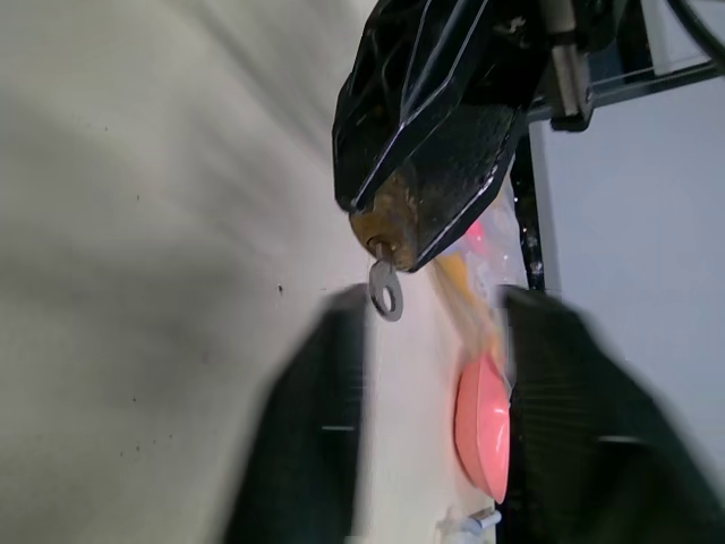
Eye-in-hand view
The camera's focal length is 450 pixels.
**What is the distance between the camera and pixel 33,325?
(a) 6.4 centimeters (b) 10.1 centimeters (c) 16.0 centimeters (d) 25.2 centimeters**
(b)

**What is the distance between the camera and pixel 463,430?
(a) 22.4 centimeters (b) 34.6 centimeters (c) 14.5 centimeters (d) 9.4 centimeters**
(b)

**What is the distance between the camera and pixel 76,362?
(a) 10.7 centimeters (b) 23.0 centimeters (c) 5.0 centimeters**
(a)

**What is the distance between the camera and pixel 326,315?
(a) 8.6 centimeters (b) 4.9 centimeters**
(a)

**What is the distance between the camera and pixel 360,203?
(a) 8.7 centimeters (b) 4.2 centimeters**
(a)

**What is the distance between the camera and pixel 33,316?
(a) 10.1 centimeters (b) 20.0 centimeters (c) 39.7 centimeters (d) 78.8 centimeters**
(a)

